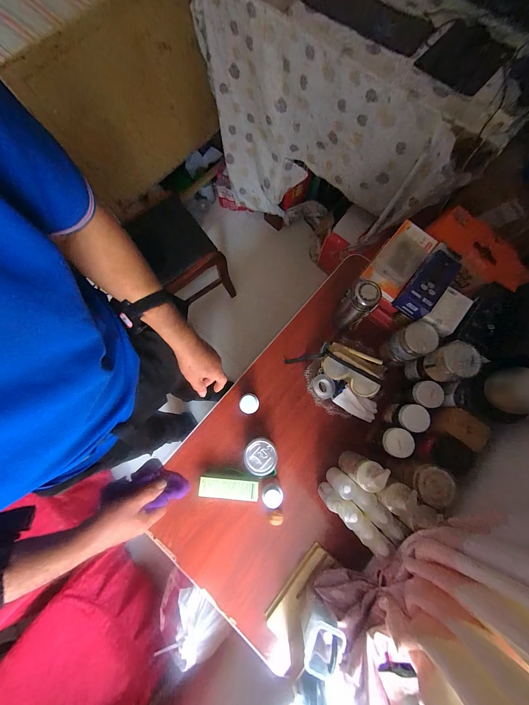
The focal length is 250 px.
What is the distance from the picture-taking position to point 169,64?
42.47 inches

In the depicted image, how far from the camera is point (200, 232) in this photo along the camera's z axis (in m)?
1.145

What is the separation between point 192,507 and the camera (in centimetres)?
65.6

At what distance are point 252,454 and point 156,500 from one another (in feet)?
0.749

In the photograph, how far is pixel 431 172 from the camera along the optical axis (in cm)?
83.5

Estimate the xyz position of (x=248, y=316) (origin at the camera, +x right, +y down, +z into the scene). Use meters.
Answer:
(-0.105, -0.242, 1.691)

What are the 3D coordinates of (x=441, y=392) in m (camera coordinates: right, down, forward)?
(0.434, 0.098, 0.615)

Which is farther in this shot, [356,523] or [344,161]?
[344,161]

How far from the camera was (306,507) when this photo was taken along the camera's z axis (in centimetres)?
67.5

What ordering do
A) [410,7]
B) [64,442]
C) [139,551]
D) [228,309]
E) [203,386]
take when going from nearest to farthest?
[64,442] < [203,386] < [410,7] < [139,551] < [228,309]

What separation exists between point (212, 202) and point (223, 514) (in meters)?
1.769

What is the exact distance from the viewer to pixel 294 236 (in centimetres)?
170.0

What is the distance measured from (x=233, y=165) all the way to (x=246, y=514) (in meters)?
1.649

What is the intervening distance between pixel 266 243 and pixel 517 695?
188.3cm

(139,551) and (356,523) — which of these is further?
(139,551)

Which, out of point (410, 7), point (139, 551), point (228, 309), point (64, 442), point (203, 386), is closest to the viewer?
point (64, 442)

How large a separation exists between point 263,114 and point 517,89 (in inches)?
35.88

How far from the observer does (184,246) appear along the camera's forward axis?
1.123 metres

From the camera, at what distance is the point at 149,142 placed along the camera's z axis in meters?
1.251

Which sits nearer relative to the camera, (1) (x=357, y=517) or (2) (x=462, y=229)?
(1) (x=357, y=517)

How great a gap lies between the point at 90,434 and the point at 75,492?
102.8 centimetres

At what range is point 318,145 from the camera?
112.6 cm

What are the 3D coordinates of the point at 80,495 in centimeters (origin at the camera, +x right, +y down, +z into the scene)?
(-79.1, 61.3, 107.7)
